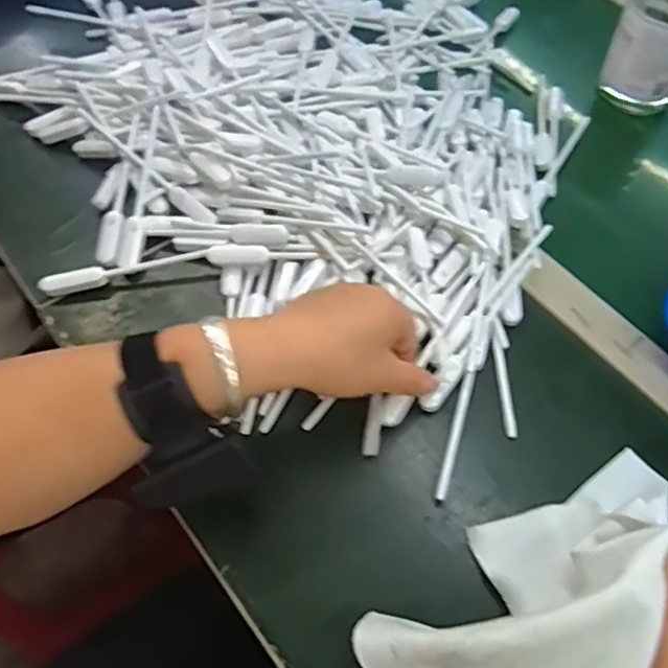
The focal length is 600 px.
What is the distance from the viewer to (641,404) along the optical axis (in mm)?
405

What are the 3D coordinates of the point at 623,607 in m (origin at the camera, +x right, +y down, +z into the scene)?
(0.131, 0.125, 0.251)

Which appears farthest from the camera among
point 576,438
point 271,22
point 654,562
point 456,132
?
point 271,22

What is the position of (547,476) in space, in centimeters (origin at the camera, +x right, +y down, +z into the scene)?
(14.0, 9.4, 37.4)

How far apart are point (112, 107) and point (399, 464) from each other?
1.292 feet

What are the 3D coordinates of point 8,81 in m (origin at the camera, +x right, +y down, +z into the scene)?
(-0.284, -0.223, 0.591)

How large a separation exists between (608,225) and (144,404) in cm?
55.4

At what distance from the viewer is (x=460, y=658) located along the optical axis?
269 mm

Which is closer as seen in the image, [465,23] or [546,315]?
[546,315]

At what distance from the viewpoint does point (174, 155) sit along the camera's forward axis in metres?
0.519

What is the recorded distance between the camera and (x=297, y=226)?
1.557 feet

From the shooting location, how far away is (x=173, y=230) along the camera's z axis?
48.6 cm

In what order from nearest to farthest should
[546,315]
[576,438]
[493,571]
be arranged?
1. [493,571]
2. [576,438]
3. [546,315]

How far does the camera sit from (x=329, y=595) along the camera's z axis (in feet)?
1.138

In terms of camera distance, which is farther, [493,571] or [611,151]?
[611,151]

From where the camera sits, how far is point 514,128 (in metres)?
0.547

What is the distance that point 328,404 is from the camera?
411 mm

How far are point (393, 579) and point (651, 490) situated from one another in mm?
171

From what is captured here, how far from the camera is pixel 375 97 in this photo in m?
0.567

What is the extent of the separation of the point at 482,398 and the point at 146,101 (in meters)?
0.368

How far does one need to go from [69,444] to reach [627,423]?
0.343 m

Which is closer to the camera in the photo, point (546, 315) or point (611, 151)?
point (546, 315)

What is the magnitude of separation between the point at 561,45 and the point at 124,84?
0.459 meters
